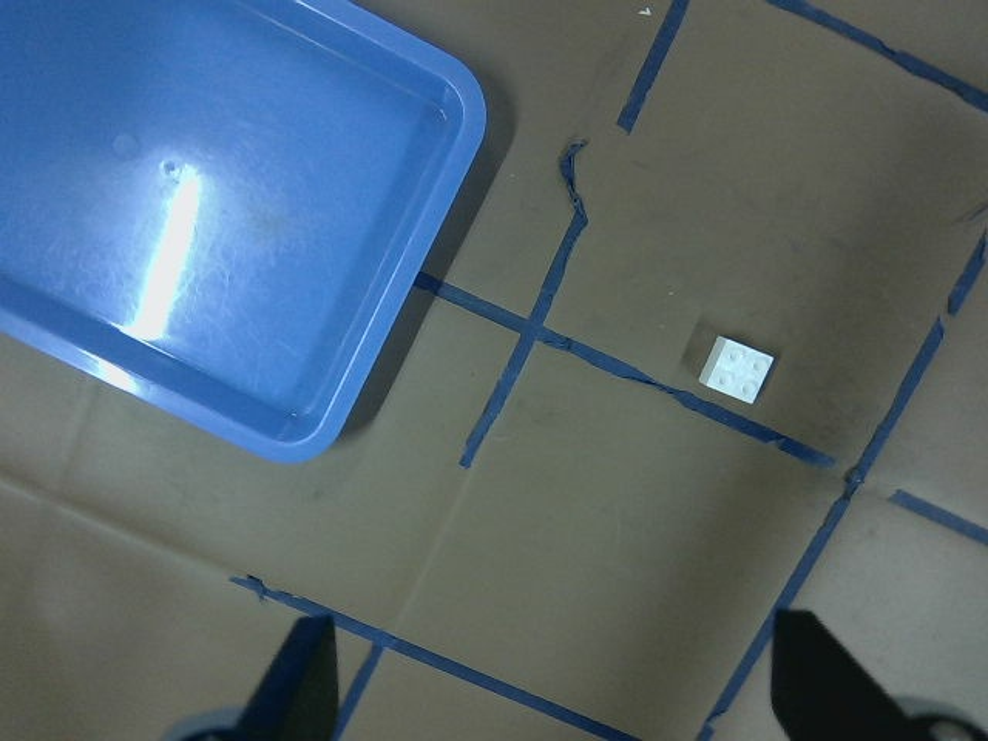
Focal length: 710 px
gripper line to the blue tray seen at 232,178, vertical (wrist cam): up by 151 mm
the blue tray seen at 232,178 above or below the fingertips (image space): above
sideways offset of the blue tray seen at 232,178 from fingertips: left by 179 mm
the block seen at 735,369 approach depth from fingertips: 285 mm
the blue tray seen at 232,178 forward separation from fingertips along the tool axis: 302 mm
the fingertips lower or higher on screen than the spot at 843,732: higher
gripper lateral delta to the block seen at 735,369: right by 134 mm
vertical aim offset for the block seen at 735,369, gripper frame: up by 32 mm
